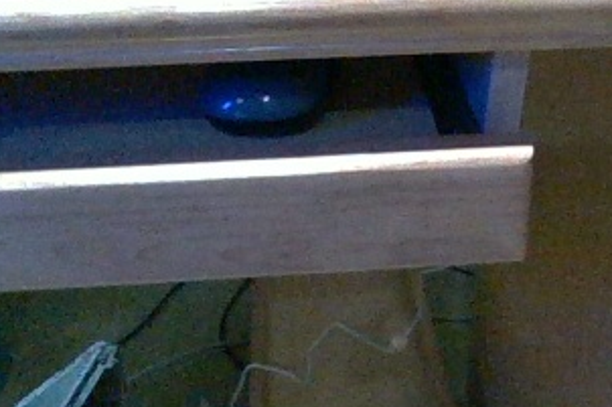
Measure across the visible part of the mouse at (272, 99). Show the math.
Physical span ~ 4.7 cm
Opposite edges: (199, 99), (325, 99)
Span in the image = 325 - 199 = 126 px
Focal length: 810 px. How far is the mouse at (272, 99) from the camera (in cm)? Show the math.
Distance = focal length * physical span / span in the image = 810 * 4.7 / 126 = 30.2 cm
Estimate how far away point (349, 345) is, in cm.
108.0
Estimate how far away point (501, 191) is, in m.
0.298
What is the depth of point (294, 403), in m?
0.999
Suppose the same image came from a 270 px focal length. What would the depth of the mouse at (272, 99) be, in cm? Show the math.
Distance = focal length * physical span / span in the image = 270 * 4.7 / 126 = 10.1 cm
